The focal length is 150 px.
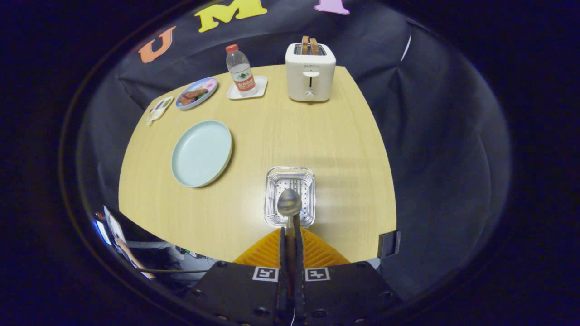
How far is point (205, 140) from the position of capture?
36.8cm

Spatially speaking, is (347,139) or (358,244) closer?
(358,244)

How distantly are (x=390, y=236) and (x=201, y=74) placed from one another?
1134mm

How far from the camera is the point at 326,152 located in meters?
0.354

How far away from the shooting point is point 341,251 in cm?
26.4

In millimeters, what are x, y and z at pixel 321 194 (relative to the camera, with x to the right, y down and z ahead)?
(62, 74, 318)

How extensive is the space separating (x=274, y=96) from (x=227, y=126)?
187 millimetres

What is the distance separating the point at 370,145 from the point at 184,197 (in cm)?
54.4

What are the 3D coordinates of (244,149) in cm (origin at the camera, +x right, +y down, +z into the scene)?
(-12.8, -4.9, 36.3)

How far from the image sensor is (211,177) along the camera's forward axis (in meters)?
0.309

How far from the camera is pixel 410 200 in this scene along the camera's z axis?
0.635m

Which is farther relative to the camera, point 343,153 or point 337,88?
point 337,88

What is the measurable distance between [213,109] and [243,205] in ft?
1.283

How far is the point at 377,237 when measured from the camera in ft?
0.890

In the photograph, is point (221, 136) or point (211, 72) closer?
point (221, 136)

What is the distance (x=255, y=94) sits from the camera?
423mm

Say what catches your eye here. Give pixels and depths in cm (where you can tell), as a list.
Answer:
- white toaster (311, 72): 27.6 cm
- small dish (159, 109)
- square wire cutlery holder (274, 174)
- metal spoon (288, 202)
- pale blue plate (201, 153): 35.6 cm
- water bottle (240, 70)

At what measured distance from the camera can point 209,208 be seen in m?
0.305
